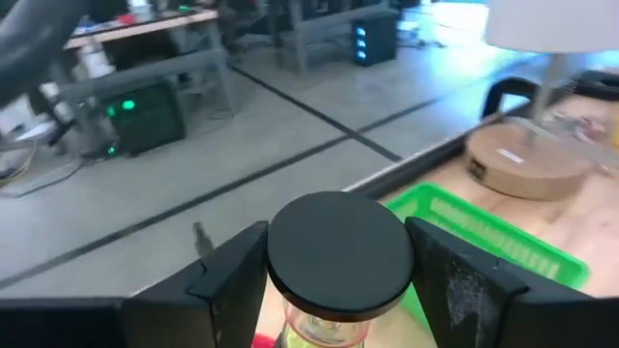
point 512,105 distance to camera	55 centimeters
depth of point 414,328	27 centimeters
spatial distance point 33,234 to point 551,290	256 centimeters
